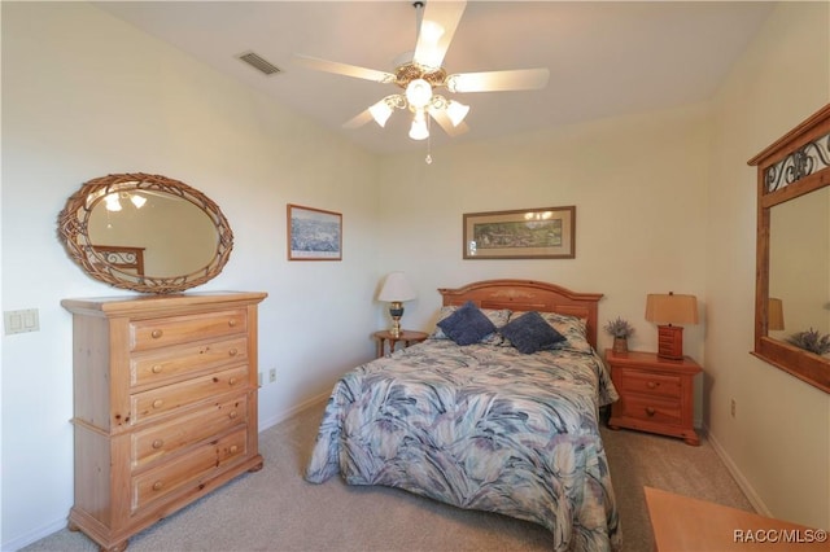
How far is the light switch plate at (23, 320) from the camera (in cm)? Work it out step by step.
Opposite edges: (3, 321), (39, 321)
True size ≈ 18.0 cm
Apparent size = 39 − 3 = 36 px
Focal length ≈ 360 px
Depth = focal length × true size / apparent size = 360 × 18.0 / 36 = 180.0 cm
